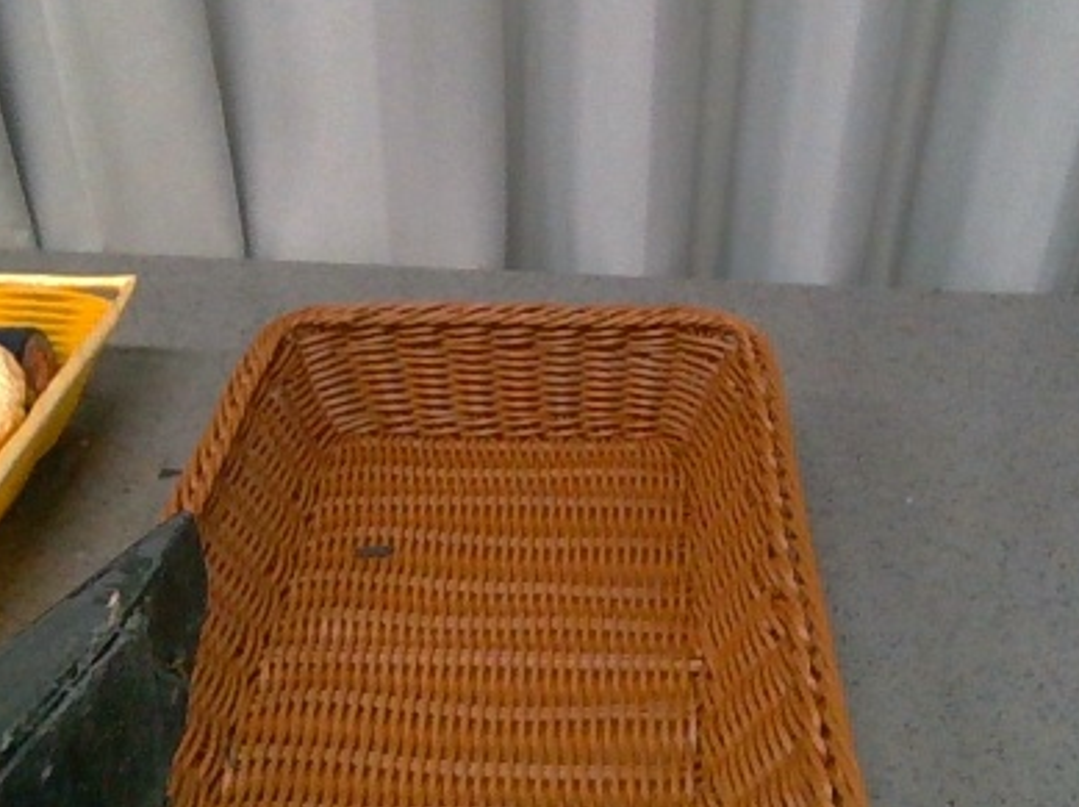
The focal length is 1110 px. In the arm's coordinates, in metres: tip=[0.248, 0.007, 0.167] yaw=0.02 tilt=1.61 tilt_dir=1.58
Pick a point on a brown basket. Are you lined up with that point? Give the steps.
Brown basket: pixel (520, 697)
Where the gripper would land if it went straight down: below the image
Error right in the image: about -0.025 m
Error up in the image: about 0.213 m
Image right, in the arm's axes = (cos(yaw), sin(yaw)) = (cos(0.02), sin(0.02)) = (1.000, 0.020)
Image up, in the arm's axes = (-sin(yaw), cos(yaw)) = (-0.020, 1.000)
Move = error right * image right + error up * image up = -0.025 * (1.000, 0.020) + 0.213 * (-0.020, 1.000) = (-0.029, 0.212) m
Goal = tip + move = (0.248, 0.007) + (-0.029, 0.212) = (0.219, 0.219) m
Length of the move = sqrt((-0.029)^2 + 0.212^2) = 0.214 m
Lined up (within 0.02 m)? 0.214 >= 0.02, so no
